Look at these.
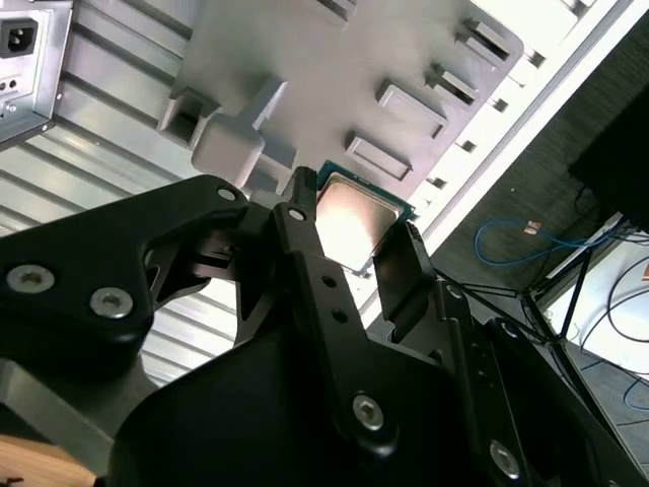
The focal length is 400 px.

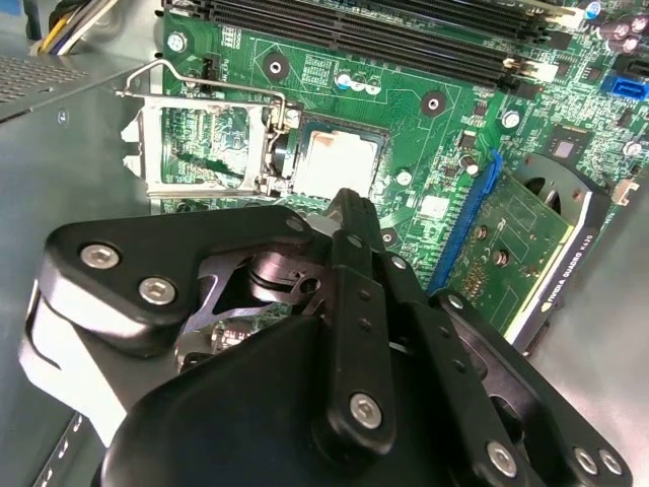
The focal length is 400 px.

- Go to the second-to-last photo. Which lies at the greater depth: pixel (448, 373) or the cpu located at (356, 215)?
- The cpu located at (356, 215).
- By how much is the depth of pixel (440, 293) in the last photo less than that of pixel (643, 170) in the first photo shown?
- 861 mm.
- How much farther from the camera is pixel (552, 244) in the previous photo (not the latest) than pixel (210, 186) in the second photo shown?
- 1149 mm.
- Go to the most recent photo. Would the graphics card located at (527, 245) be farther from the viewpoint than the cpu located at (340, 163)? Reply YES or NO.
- NO.
